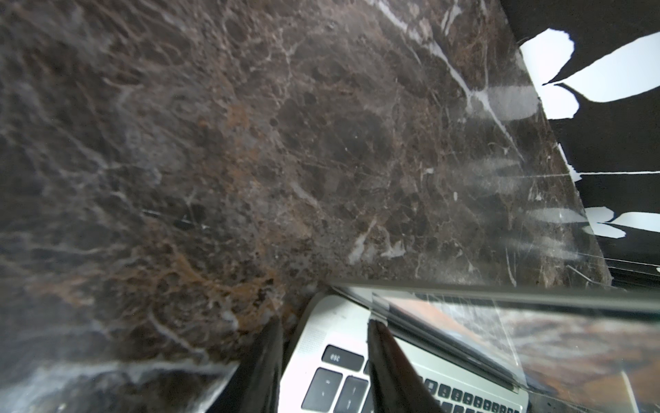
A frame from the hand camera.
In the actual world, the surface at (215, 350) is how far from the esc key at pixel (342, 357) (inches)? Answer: 2.2
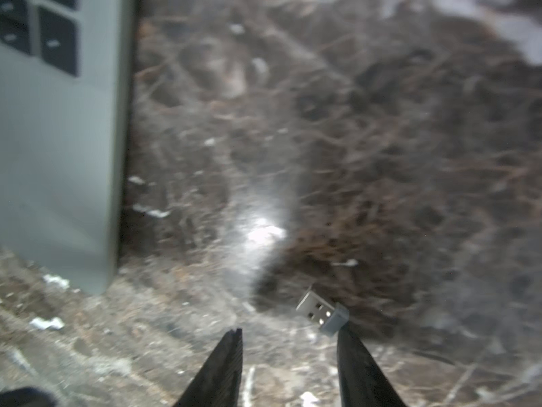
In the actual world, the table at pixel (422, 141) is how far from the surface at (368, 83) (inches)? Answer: 0.9
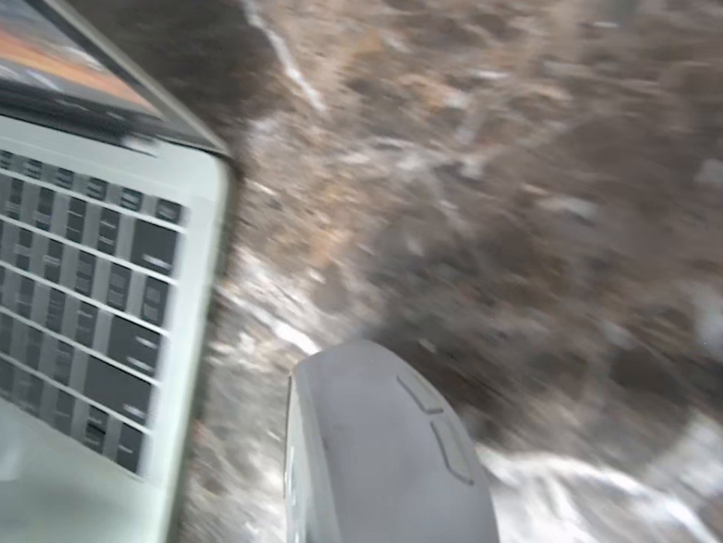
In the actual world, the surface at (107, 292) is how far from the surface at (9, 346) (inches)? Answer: 2.6
